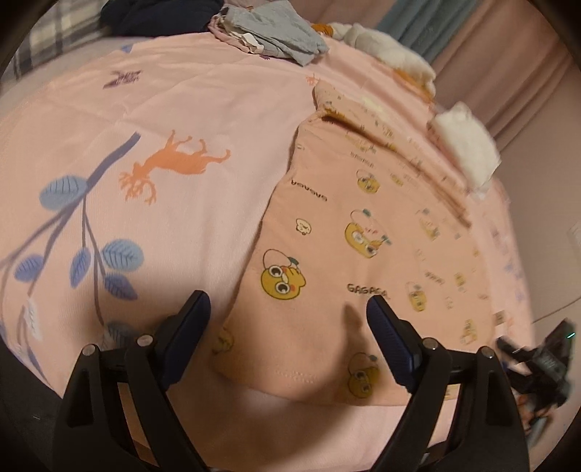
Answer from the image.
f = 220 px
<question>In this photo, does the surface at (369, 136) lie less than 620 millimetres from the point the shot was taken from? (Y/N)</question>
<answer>Y.</answer>
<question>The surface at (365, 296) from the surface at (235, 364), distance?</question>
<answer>Best guess: 8.8 centimetres.</answer>
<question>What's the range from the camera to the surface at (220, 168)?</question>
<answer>Roughly 14.1 centimetres.</answer>
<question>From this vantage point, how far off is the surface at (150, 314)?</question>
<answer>It's roughly 8.1 centimetres from the lens.</answer>
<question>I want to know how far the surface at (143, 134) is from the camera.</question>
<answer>About 12.6 centimetres from the camera.</answer>
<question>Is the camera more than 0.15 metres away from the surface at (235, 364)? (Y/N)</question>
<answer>N.</answer>
